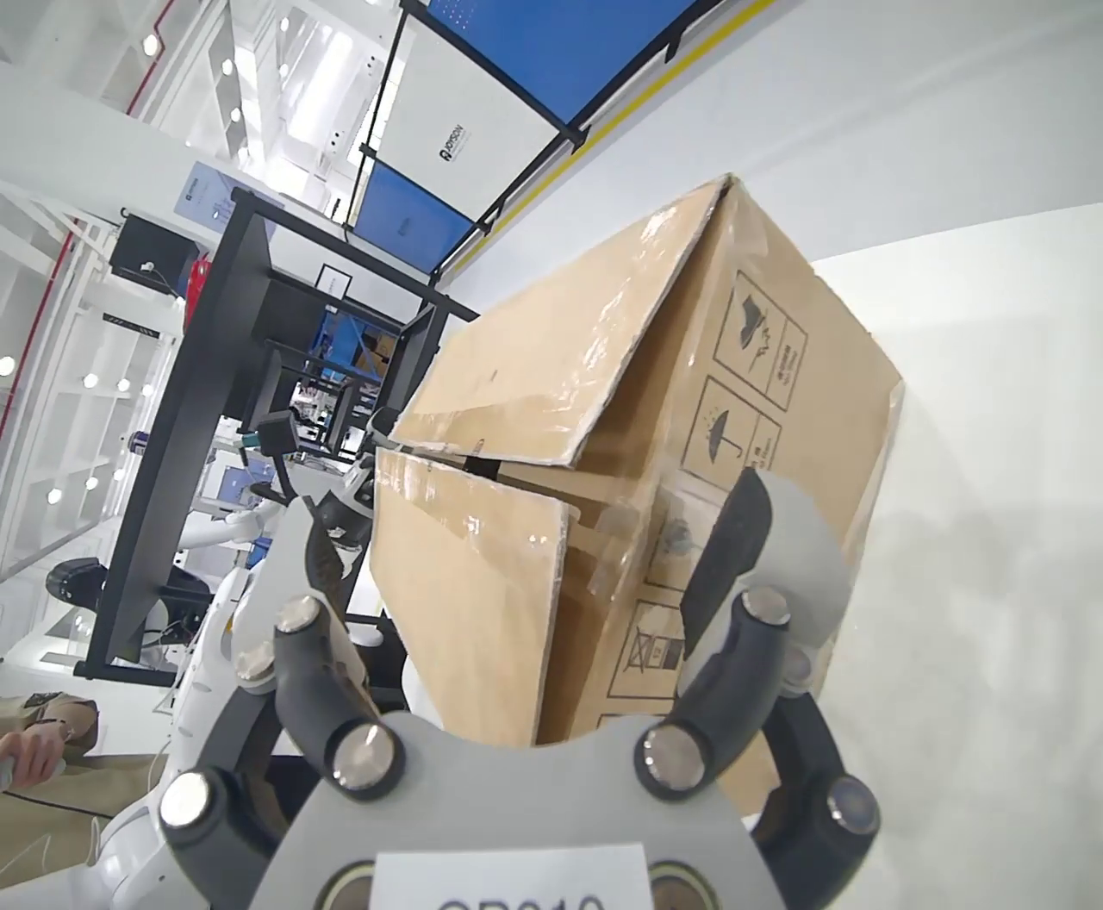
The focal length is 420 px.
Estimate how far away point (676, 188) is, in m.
1.599
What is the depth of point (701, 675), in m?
0.069
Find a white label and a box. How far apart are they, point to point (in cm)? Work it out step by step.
White label: at (580, 876), depth ≈ 4.5 cm
Box: at (687, 352), depth ≈ 14.0 cm
Difference across the image ≈ 9.2 cm
Depth difference = 14.0 - 4.5 = 9.5 cm
Distance = sqrt(difference across the image^2 + depth difference^2) = sqrt(9.2^2 + 9.5^2) = 13.2 cm
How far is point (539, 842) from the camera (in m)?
0.049
